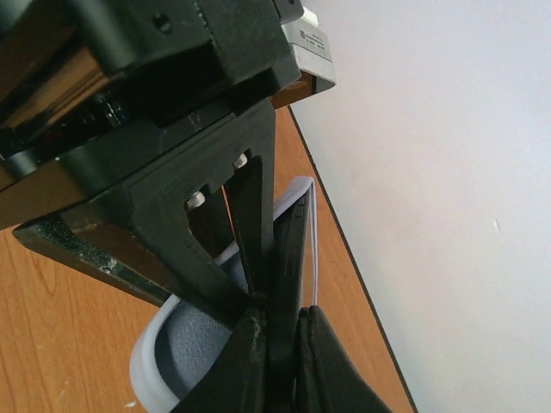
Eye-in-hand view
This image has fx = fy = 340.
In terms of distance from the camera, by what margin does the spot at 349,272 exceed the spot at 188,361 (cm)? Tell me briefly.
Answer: Something like 40 cm.
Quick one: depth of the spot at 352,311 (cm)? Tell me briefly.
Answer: That's 46 cm.
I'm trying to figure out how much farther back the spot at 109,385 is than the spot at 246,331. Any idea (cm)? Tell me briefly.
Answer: Roughly 18 cm farther from the camera.
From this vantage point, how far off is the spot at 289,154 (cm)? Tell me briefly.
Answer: Roughly 51 cm from the viewpoint.
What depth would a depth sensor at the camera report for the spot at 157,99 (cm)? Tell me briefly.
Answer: It's roughly 7 cm from the lens.
